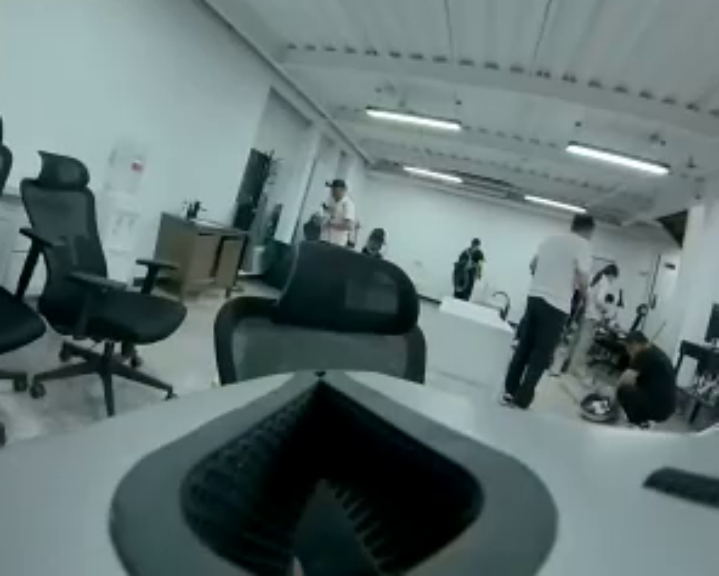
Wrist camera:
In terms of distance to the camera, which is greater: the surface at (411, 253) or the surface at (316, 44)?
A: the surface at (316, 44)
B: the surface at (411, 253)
B

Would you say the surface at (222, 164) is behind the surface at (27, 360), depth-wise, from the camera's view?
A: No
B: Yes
B

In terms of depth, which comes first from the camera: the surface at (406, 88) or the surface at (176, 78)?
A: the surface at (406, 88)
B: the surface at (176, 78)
B

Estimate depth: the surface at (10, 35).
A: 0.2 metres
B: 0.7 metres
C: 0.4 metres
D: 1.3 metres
D

